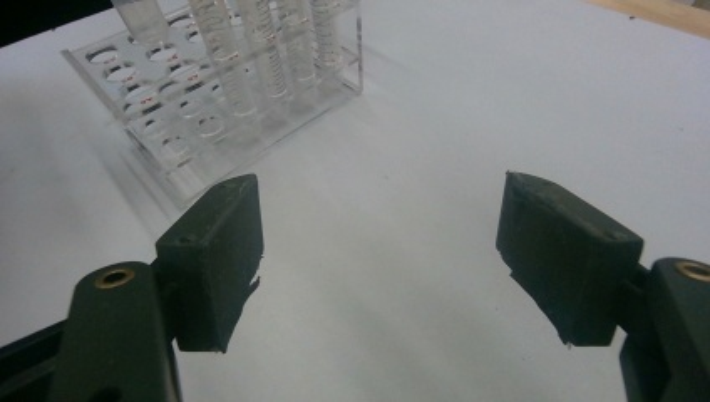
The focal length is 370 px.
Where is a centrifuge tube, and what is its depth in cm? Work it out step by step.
Pixel: (240, 91)
Endpoints: (211, 60), (237, 50)
Apparent span = √((237 - 211)² + (60 - 50)²) = 28 px
Real span ≈ 1.5 cm
Distance from the camera = focal length · real span / apparent span = 370 · 1.5 / 28 = 19.8 cm
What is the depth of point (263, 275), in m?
0.19
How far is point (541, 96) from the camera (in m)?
0.26
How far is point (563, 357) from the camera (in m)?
0.16
